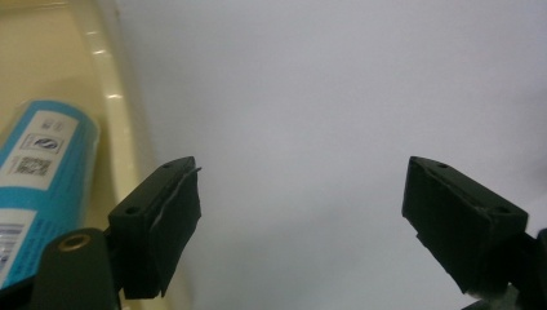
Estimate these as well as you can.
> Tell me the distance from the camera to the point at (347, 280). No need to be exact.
Approximately 303 mm.
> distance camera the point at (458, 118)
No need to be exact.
Approximately 360 mm.
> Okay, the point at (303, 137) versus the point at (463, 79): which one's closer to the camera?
The point at (303, 137).
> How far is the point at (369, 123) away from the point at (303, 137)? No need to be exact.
Approximately 84 mm.
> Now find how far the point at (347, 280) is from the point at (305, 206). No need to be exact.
Approximately 94 mm.
